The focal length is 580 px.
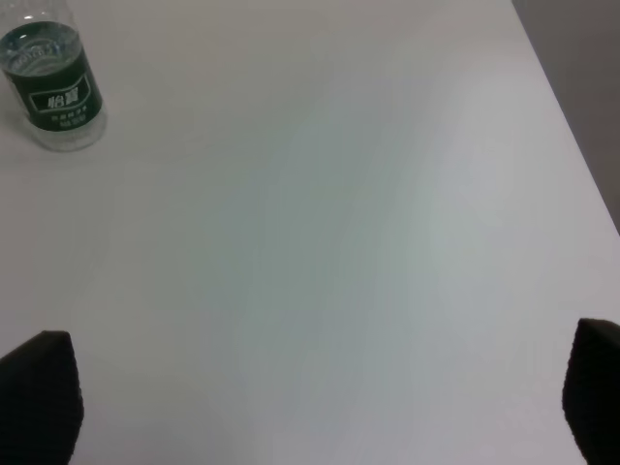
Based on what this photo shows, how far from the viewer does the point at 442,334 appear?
370mm

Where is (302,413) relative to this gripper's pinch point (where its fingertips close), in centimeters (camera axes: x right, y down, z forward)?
(-0.8, 7.2, 21.9)

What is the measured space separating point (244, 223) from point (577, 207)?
24.5cm

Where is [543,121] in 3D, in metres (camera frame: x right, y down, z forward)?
(0.195, -0.095, 0.488)

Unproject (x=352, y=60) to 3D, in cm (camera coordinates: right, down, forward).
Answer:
(4.0, -15.9, 53.1)

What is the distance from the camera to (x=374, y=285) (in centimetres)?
39.1

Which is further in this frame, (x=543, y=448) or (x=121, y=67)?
(x=121, y=67)

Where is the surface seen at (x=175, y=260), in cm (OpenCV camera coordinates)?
(-9.0, 1.6, 40.0)

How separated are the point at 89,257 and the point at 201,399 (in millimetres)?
132

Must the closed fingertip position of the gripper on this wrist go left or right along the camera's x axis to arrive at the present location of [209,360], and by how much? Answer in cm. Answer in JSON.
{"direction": "left", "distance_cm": 6.5}

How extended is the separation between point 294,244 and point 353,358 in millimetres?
94

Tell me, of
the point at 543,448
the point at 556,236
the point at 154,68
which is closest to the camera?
the point at 543,448

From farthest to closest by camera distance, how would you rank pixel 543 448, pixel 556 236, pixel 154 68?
pixel 154 68, pixel 556 236, pixel 543 448

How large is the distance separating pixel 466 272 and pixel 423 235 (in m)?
0.040

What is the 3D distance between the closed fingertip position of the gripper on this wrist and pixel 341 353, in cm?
24.6

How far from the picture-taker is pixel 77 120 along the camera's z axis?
439mm

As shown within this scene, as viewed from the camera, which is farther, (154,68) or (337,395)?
(154,68)

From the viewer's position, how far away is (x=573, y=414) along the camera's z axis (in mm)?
120

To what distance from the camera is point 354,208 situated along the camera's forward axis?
1.408 ft

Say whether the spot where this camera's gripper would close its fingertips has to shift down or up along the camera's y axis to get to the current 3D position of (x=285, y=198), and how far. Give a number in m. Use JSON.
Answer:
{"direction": "up", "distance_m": 0.059}

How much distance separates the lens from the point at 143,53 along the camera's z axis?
0.533m

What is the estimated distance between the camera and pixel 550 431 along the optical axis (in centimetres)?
33.5

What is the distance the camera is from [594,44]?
0.752 metres

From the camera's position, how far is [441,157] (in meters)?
0.462

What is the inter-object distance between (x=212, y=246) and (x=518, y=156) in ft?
0.818

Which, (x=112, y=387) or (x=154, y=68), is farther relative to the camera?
(x=154, y=68)

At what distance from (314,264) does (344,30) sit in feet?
0.883
